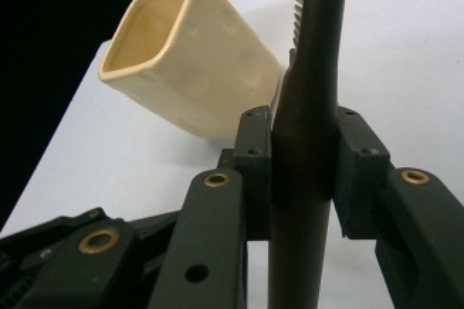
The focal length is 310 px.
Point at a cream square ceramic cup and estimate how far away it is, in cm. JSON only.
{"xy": [189, 63], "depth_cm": 18.8}
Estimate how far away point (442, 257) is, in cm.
5.1
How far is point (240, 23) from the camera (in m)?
0.22
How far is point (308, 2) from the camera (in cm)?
8.0
